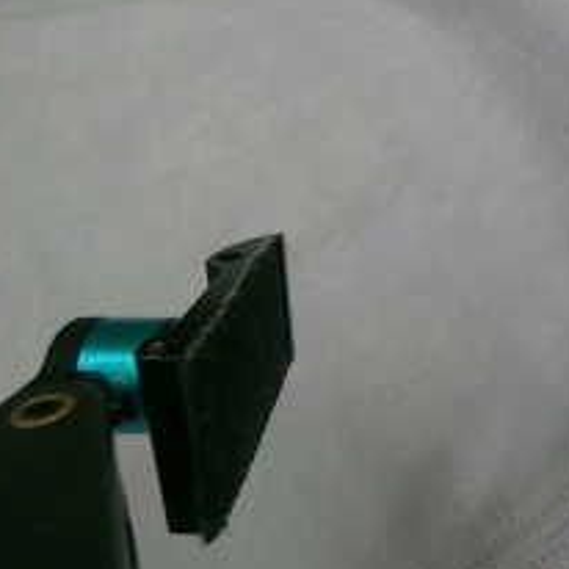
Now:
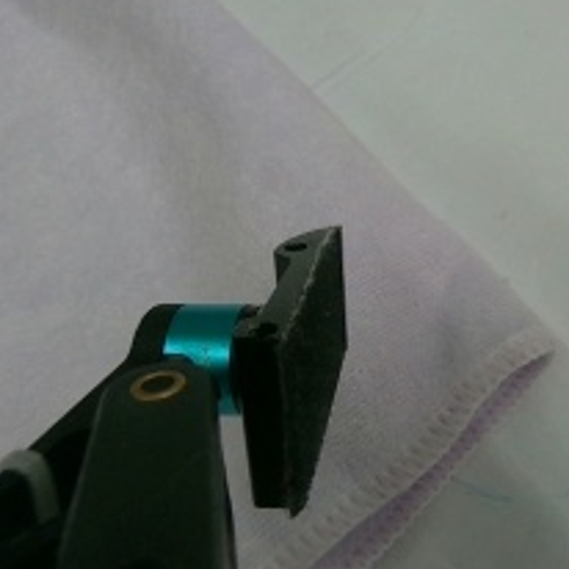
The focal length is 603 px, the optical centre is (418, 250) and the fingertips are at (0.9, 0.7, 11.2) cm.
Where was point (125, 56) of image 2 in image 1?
[485, 27]
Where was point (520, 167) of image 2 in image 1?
out of view
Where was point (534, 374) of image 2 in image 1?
out of view
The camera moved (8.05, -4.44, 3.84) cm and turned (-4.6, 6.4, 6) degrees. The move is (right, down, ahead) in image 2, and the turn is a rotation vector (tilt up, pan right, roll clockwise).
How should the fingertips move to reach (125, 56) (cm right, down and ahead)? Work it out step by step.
Same point in image 1: (485, 27)
Lens distortion: small
Without the rotation = (485, 27) rotated by (4.6, -6.4, -6) degrees = (392, -31)
Shift in x = 392 - 125 = 267 px
Pixels from centre = 392 - 418 = -26 px
Depth = (focal length * move right - pixels from centre * move ahead) / shift = (603 * 8.05 - (-26) * 3.84) / 267 = (4854.15 - (-99.84)) / 267 = 4953.99 / 267 = 18.6 cm
Right of the camera = (x - centre x) * depth / focal length = (125 - 418) * 18.6 / 603 = -9.0 cm
Down from the camera = (y - centre y) * depth / focal length = (56 - 250) * 18.6 / 603 = -6.0 cm
From the fingertips = (right, down, depth) - fingertips = (-9.0, -6.0, 18.6) - (0.9, 0.7, 11.2) = (-9.9, -6.7, 7.4) cm
If I closed now, would that point be between the fingertips? no
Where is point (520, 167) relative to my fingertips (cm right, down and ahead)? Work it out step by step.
Same point in image 1: out of view, so can't triangulate
Estimated depth ≈ 16.8 cm
Right of the camera = (x - centre x) * depth / focal length = (520 - 418) * 16.8 / 603 = 2.8 cm
Down from the camera = (y - centre y) * depth / focal length = (167 - 250) * 16.8 / 603 = -2.3 cm
From the fingertips = (right, down, depth) - fingertips = (2.8, -2.3, 16.8) - (0.9, 0.7, 11.2) = (1.9, -3.0, 5.6) cm
If I closed now, would that point be between the fingertips? no
